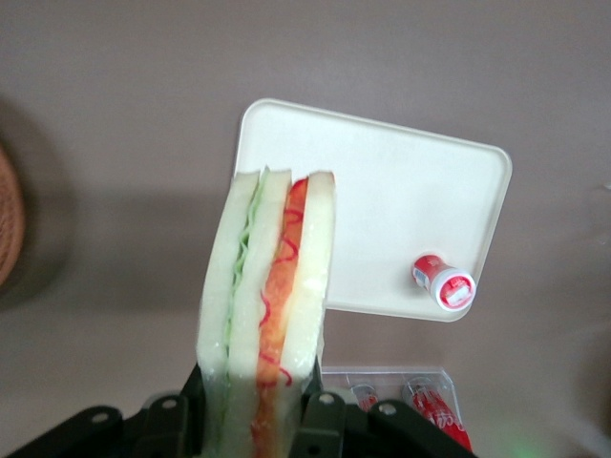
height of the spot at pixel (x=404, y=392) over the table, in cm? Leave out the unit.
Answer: 1.6
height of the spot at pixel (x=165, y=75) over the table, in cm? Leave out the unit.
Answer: 0.0
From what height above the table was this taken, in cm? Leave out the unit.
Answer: 49.4
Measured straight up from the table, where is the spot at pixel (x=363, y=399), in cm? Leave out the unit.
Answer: 2.1
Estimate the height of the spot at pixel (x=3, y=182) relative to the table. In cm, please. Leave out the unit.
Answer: 6.0
